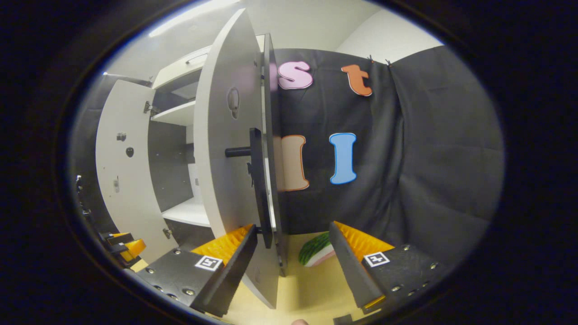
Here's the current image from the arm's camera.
Input: Find the depth of pixel [343, 211]. Reply in plain English.
Output: I'd estimate 738 mm.
Input: What's the depth to pixel [389, 109]? Reply in plain English.
Output: 610 mm or so.
Input: What is the true 3D distance from pixel [375, 147] to pixel [359, 146]? Reply in plain English.
Output: They're about 99 mm apart.
Input: Is pixel [176, 109] less than 860 mm from the camera?
Output: yes
Input: Depth of pixel [376, 244] from the viewer? Reply in plain English.
Output: 84 mm, roughly.
